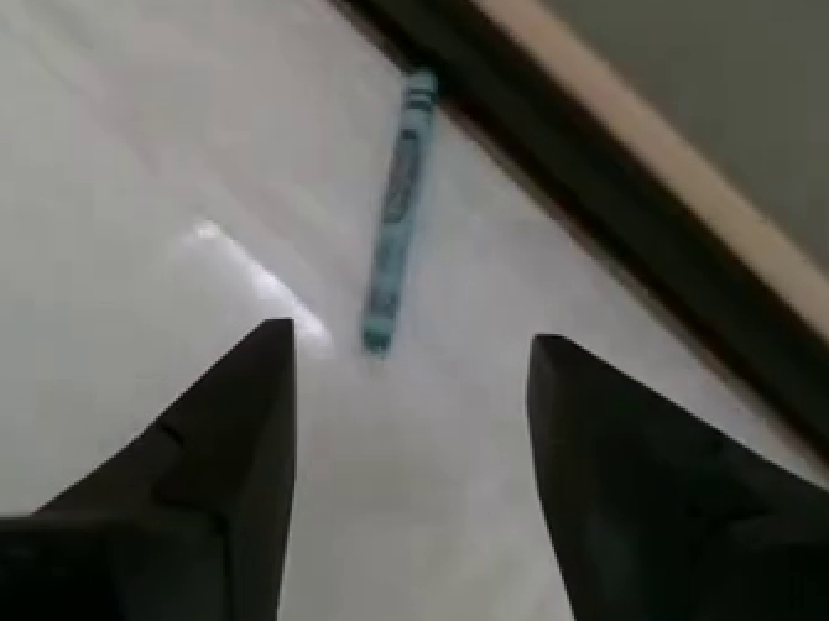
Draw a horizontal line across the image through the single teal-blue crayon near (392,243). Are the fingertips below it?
Yes.
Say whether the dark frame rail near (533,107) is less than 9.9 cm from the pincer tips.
No.
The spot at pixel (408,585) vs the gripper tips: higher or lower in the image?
Lower.
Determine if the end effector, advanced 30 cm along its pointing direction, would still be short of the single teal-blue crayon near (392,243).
No.
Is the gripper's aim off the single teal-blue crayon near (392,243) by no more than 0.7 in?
No.
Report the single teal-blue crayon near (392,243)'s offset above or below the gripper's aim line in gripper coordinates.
Down: 3.6 cm.
